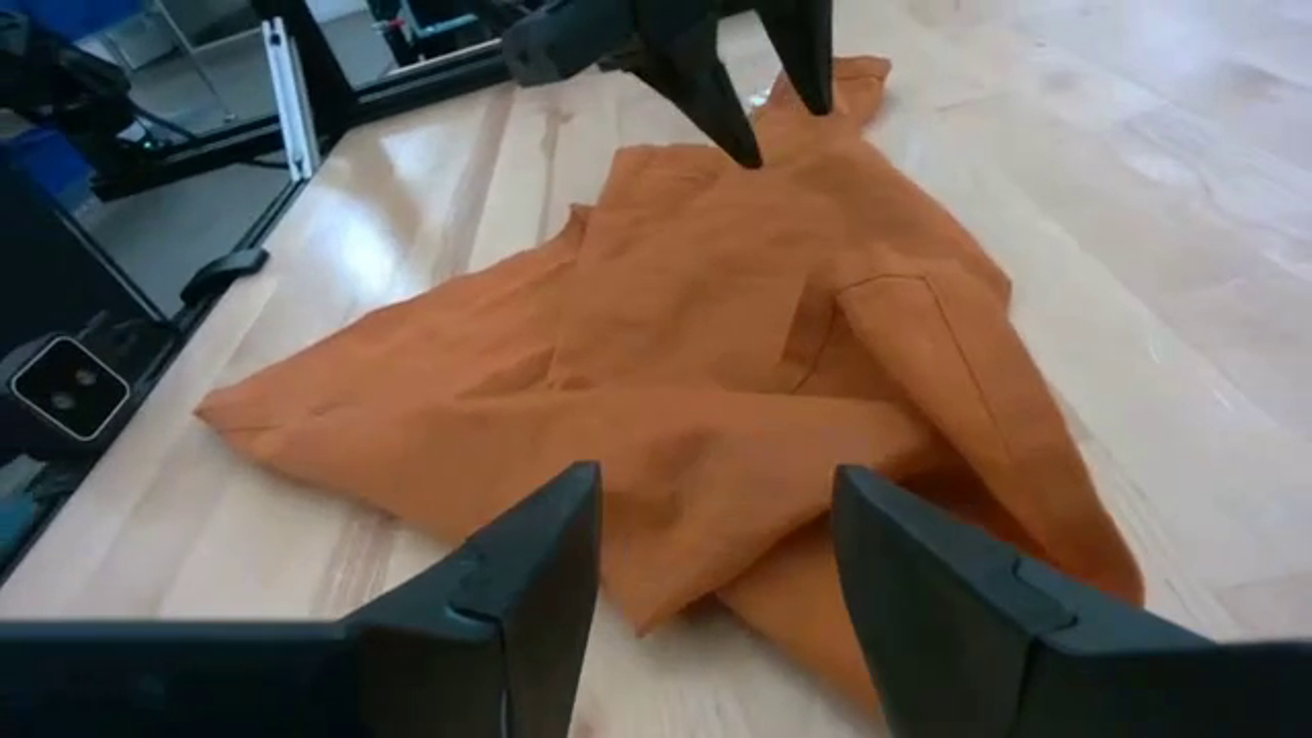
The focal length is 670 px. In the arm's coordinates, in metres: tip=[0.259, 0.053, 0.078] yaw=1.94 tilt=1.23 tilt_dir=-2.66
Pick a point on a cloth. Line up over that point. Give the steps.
Cloth: at (749, 335)
Spot straight below the gripper: (812, 707)
Gap right in the image ≈ -0.001 m
Gap up in the image ≈ 0.142 m
Image right, in the arm's axes = (cos(yaw), sin(yaw)) = (cos(1.94), sin(1.94)) = (-0.361, 0.933)
Image up, in the arm's axes = (-sin(yaw), cos(yaw)) = (-0.933, -0.361)
Move = gap right × image right + gap up × image up = -0.001 × (-0.361, 0.933) + 0.142 × (-0.933, -0.361) = (-0.132, -0.052) m
New position = tip + move = (0.259, 0.053) + (-0.132, -0.052) = (0.127, 0.001) m
Distance to move = √((-0.132)² + (-0.052)²) = 0.142 m
Lined up to begin with (within 0.02 m)? 0.142 ≥ 0.02, so no
